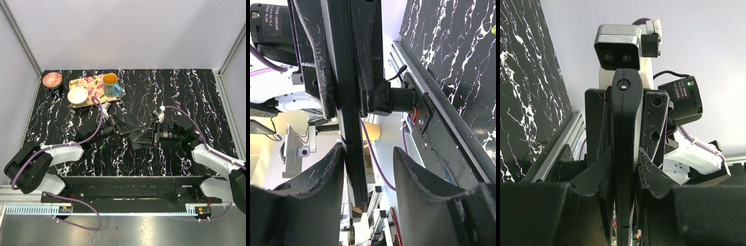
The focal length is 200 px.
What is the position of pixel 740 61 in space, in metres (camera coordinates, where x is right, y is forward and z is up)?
(0.394, 0.659, 0.206)

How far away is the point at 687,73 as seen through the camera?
688 mm

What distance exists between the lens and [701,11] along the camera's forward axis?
1.972 feet

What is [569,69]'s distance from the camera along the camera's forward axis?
681mm

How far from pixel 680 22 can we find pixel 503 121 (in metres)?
0.565

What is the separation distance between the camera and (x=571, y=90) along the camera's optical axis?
71.3 cm

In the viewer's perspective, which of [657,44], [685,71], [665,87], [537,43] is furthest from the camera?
[685,71]

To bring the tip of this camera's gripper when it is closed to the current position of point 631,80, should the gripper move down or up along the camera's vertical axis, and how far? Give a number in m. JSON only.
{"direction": "up", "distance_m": 0.040}

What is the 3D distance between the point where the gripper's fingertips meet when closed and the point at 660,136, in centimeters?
5.2

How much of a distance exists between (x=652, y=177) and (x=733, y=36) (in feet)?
2.311

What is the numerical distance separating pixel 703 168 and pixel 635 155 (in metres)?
0.409

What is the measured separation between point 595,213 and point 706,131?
0.799 meters

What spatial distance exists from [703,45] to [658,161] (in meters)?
0.574

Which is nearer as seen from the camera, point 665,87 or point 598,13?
point 665,87

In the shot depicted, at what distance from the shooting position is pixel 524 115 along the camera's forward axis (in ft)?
1.335

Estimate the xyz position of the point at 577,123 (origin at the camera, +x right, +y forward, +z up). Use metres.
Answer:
(-0.163, 0.713, -0.001)

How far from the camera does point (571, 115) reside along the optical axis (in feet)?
2.265

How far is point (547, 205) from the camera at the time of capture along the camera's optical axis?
0.034 meters

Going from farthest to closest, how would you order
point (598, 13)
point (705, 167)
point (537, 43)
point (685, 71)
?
point (685, 71) → point (598, 13) → point (537, 43) → point (705, 167)

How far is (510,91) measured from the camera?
370 millimetres

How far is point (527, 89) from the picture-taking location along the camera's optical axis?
43.1cm

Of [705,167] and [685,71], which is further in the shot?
[685,71]

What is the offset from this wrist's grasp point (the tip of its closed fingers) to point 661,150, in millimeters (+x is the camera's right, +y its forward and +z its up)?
(37, 52, -7)

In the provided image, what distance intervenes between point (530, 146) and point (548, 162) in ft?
0.244

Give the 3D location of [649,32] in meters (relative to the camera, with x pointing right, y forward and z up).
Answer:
(0.024, 0.179, 0.081)

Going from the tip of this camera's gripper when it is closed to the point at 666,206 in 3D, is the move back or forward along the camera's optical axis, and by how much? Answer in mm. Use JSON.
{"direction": "back", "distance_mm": 105}

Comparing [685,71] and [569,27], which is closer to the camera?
[569,27]
